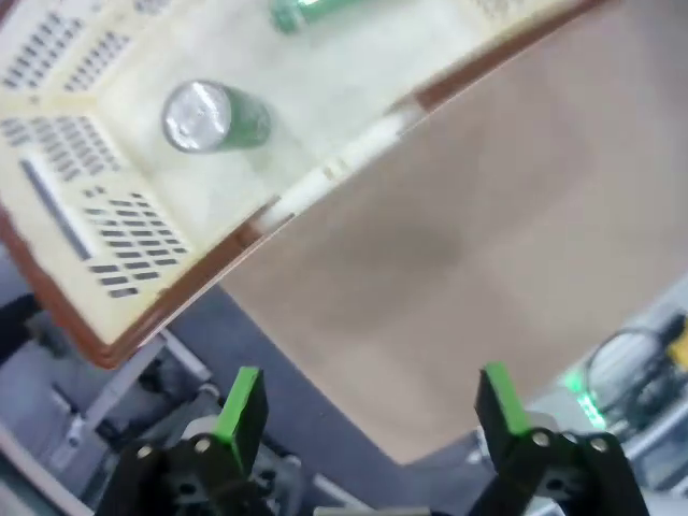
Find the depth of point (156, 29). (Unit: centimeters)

That's 31.9 centimeters.

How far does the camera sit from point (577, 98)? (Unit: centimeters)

The depth is 32.3 centimeters.

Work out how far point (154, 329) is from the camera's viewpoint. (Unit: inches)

Looks like 7.9 inches.

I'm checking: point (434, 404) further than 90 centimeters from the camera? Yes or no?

no

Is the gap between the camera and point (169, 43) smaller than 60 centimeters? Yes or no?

yes

